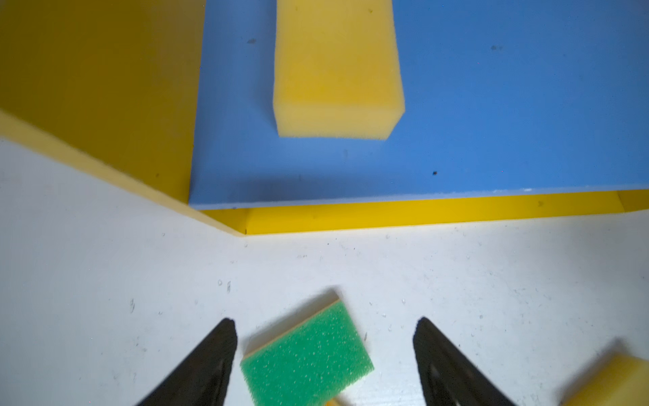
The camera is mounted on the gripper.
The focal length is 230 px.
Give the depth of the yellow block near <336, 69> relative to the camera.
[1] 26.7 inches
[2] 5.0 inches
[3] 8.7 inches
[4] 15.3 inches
[2] 5.0 inches
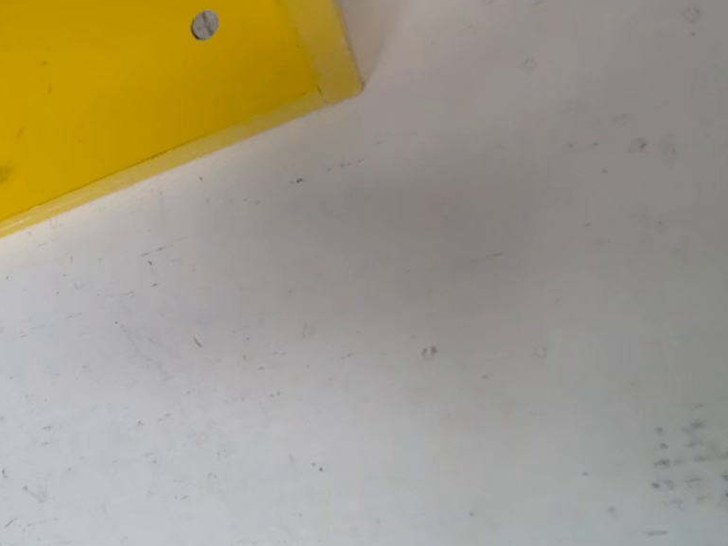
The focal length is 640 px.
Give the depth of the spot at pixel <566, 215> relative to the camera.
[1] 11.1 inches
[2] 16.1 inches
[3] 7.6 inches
[3] 7.6 inches
